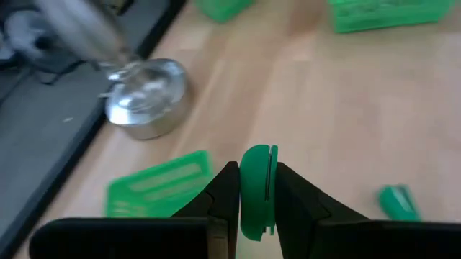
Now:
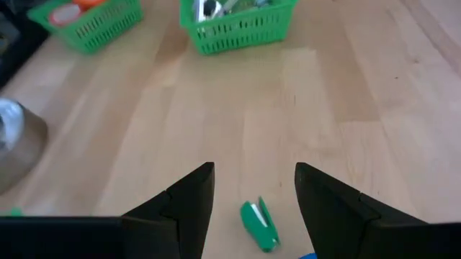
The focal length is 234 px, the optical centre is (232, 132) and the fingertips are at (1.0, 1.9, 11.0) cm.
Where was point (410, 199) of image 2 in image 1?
out of view
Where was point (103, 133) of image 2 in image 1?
[241, 97]
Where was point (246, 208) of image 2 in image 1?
[387, 196]
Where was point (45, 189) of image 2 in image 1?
[197, 138]
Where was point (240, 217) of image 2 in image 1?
[378, 201]
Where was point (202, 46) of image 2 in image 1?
[341, 23]
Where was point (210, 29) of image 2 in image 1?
[355, 7]
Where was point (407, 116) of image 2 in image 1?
out of view
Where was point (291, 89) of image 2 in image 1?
[441, 76]
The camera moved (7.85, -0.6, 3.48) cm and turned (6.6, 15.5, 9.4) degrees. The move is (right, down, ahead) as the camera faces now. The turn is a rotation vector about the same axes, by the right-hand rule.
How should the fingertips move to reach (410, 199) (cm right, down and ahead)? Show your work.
Same point in image 1: out of view, so can't triangulate
Depth by eye ≈ 19.3 cm
Right of the camera ≈ 14.9 cm
Down from the camera ≈ 5.7 cm
Offset = (right, down, depth) - fingertips = (14.9, 5.7, 19.3) - (1.0, 1.9, 11.0) = (13.9, 3.8, 8.3) cm
Would the fingertips close on that exact spot? no
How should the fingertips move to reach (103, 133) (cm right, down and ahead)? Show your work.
Same point in image 1: (241, 97)
Lens distortion: small
Without the rotation = (241, 97) rotated by (-6.6, -15.5, -9.4) degrees = (173, 128)
Parallax in x = 173 - 103 = 70 px
Pixels from centre = 173 - 232 = -59 px
Depth = (focal length * move right - pixels from centre * move ahead) / parallax = (234 * 7.85 - (-59) * 3.48) / 70 = (1836.9 - (-205.32)) / 70 = 2042.22 / 70 = 29.2 cm
Right of the camera ≈ -16.3 cm
Down from the camera ≈ 0.2 cm
Offset = (right, down, depth) - fingertips = (-16.3, 0.2, 29.2) - (1.0, 1.9, 11.0) = (-17.3, -1.7, 18.2) cm
Would the fingertips close on that exact spot? no
